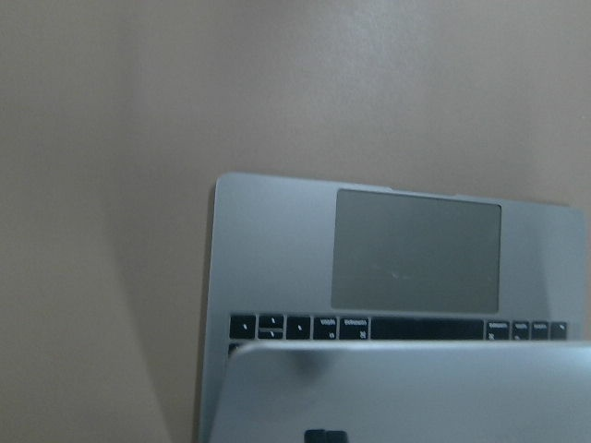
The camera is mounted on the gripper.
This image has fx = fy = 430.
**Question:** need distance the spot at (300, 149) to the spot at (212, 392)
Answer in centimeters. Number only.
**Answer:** 17.6

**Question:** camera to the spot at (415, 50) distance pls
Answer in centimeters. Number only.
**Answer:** 33.4

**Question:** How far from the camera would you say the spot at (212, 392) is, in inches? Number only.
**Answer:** 11.1

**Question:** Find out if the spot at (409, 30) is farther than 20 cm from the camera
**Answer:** yes

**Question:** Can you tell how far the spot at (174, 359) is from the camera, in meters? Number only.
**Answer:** 0.284

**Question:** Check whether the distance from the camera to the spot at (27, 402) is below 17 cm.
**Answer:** no

